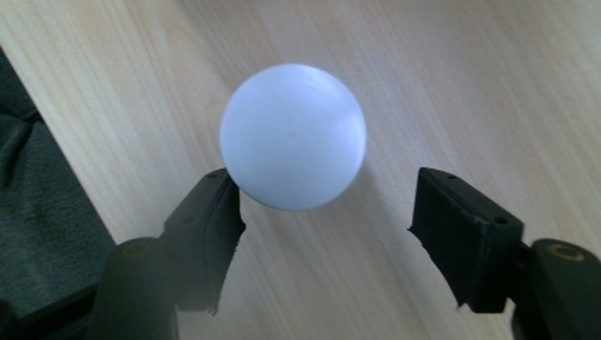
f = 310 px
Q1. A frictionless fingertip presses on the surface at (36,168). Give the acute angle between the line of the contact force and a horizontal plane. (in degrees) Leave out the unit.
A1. 57

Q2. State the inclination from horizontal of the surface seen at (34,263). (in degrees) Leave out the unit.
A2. 7

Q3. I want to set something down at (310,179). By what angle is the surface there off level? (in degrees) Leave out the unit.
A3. 7

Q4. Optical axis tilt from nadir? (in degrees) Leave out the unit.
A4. 5

